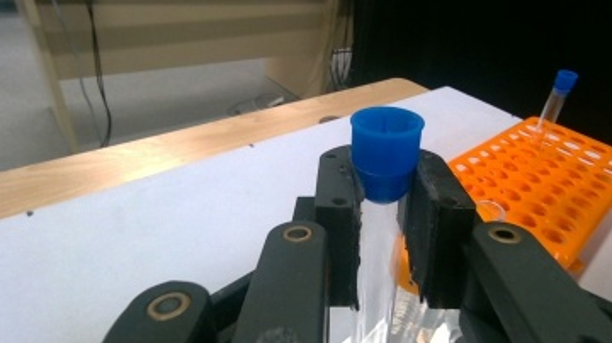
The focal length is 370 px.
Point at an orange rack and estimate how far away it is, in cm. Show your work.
Position in the image: (551, 174)
Edge pixels: (487, 143), (603, 214)
Apparent span = √((603 - 487)² + (214 - 143)²) = 136 px
Physical span ≈ 12.0 cm
Distance = focal length · physical span / apparent span = 370 · 12.0 / 136 = 32.6 cm
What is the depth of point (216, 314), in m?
0.07
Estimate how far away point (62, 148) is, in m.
1.47
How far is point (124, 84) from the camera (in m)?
1.95
